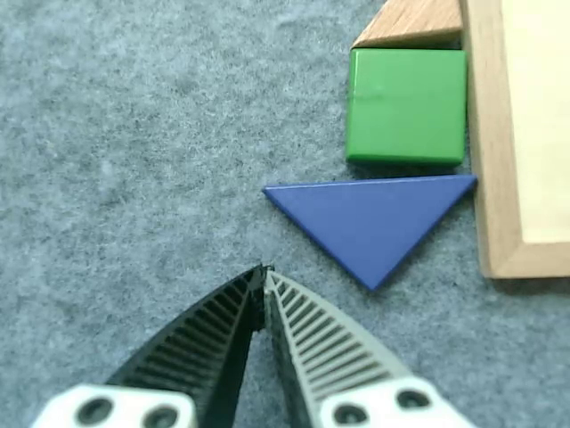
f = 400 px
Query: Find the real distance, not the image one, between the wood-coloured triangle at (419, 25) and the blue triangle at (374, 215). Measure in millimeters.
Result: 57
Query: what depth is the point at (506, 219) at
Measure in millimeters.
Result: 114
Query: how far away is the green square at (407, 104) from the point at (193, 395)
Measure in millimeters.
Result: 94
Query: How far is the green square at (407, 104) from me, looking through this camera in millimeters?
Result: 117
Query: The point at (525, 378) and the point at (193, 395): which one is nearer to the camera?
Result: point at (193, 395)
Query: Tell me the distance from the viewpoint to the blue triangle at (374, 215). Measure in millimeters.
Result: 116
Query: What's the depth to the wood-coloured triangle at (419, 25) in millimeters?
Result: 119
